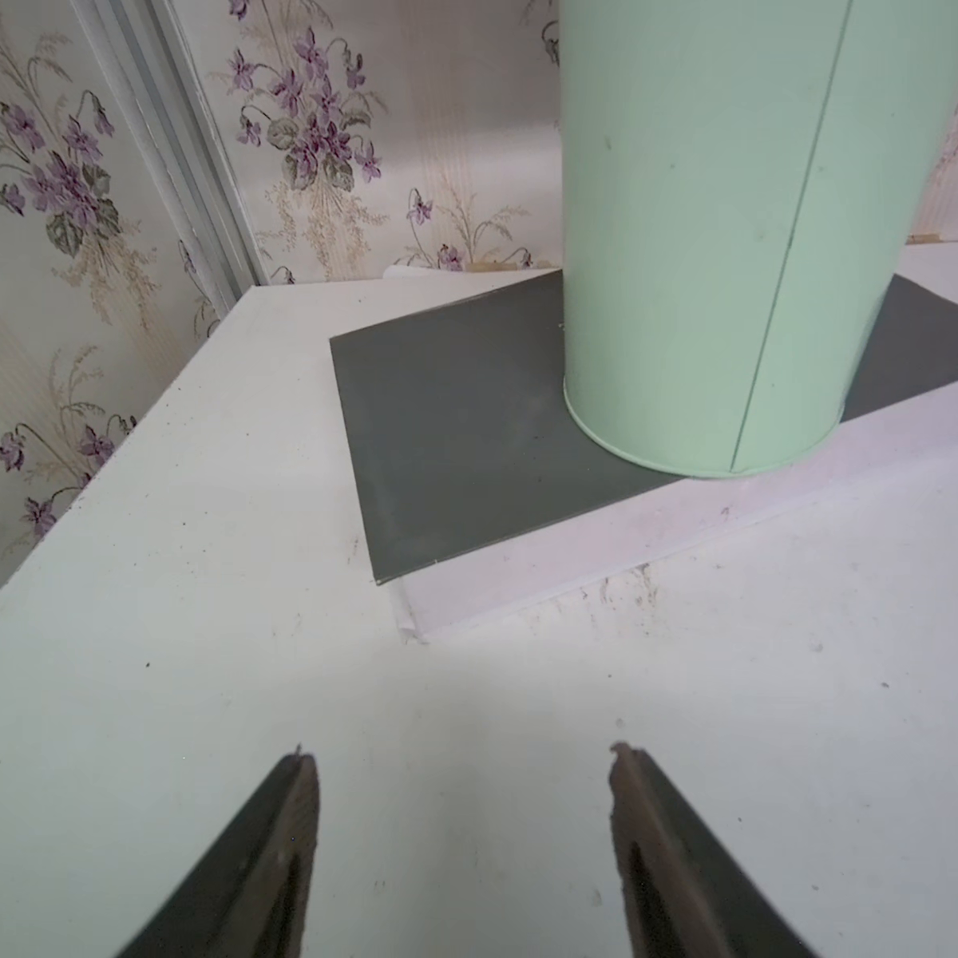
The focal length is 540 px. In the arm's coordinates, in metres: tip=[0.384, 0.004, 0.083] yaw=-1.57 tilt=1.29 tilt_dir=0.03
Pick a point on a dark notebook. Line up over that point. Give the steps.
Dark notebook: at (478, 464)
Spot straight below the gripper: (500, 889)
Gap right in the picture ≈ 0.001 m
Gap up in the picture ≈ 0.121 m
Picture right, in the arm's axes = (cos(yaw), sin(yaw)) = (cos(-1.57), sin(-1.57)) = (0.001, -1.000)
Picture up, in the arm's axes = (-sin(yaw), cos(yaw)) = (1.000, 0.001)
Move = gap right × picture right + gap up × picture up = 0.001 × (0.001, -1.000) + 0.121 × (1.000, 0.001) = (0.121, -0.001) m
New position = tip + move = (0.384, 0.004) + (0.121, -0.001) = (0.505, 0.003) m
Length of the move = √(0.121² + (-0.001)²) = 0.121 m
Lined up already (within 0.02 m)? 0.121 ≥ 0.02, so no
